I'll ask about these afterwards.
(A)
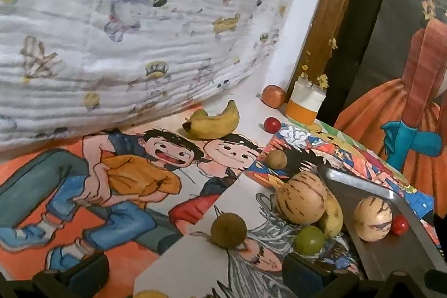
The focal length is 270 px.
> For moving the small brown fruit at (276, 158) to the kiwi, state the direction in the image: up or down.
down
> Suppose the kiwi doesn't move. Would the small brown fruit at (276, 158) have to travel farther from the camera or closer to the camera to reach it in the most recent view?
closer
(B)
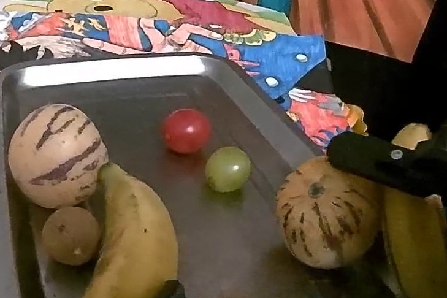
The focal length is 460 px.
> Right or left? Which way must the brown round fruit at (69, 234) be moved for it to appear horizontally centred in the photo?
right
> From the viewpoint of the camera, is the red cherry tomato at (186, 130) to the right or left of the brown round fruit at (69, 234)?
right
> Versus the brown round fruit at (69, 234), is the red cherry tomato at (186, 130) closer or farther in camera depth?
farther
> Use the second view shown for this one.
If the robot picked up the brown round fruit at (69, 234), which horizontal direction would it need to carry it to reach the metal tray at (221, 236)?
right
